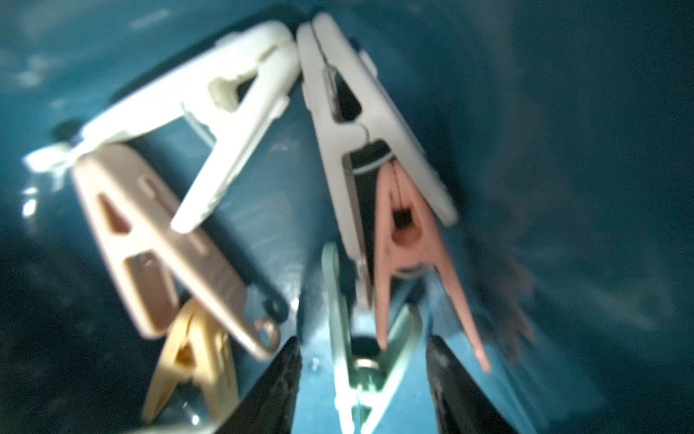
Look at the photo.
Q1. What is the Euclidean distance from the gripper fingertips to the mint-green clothespin at (333, 301)?
A1. 1.1 inches.

Q2. Closer to the TCP: the clothespins at (188, 244) or the pink clothespin at (405, 241)?
A2. The pink clothespin.

